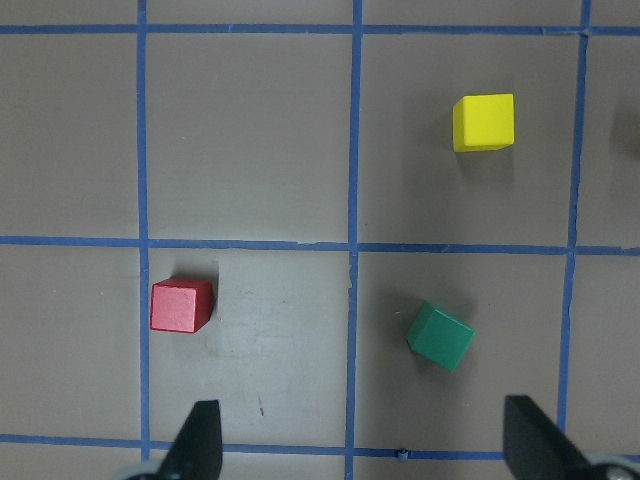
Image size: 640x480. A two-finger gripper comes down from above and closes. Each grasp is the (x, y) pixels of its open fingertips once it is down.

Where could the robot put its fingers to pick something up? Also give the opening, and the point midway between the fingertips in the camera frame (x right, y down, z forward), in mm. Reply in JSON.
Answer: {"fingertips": [[402, 319], [472, 348]], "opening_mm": 83, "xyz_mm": [124, 104, 509]}

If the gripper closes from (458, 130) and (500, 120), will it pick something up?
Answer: No

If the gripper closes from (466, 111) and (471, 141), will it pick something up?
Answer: No

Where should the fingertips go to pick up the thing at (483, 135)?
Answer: [[440, 136], [519, 114]]

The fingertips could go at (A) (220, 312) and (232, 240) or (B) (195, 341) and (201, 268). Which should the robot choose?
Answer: B

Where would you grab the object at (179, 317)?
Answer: [[179, 341], [188, 263]]

